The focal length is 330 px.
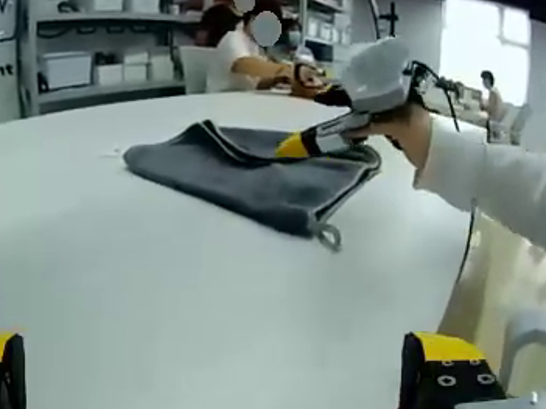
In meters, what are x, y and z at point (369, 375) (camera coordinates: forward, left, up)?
(0.204, -0.073, -0.119)

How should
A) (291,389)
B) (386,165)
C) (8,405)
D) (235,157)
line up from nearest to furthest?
(8,405) < (291,389) < (235,157) < (386,165)

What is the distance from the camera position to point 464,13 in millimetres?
4406

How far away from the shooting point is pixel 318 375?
20.2 centimetres

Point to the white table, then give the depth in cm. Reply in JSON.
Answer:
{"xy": [94, 288], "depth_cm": 24.4}

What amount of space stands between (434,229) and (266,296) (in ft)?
0.916

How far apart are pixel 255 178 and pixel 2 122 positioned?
102.56 inches

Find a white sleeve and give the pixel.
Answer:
(543, 202)

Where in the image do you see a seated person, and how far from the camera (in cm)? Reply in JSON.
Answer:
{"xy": [243, 56], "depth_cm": 175.1}

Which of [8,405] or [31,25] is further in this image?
[31,25]

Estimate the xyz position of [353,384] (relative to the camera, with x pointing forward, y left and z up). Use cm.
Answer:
(19.6, -6.0, -12.1)

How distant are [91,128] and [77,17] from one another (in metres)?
1.558

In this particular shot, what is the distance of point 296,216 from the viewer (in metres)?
0.368

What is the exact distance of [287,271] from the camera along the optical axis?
0.309 metres

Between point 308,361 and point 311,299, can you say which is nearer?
point 308,361

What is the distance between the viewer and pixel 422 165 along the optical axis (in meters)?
0.351

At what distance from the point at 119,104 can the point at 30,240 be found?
973mm

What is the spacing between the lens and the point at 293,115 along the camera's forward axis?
108.1cm

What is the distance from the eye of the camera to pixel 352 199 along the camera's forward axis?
484 mm

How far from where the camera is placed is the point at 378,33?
197.4 centimetres
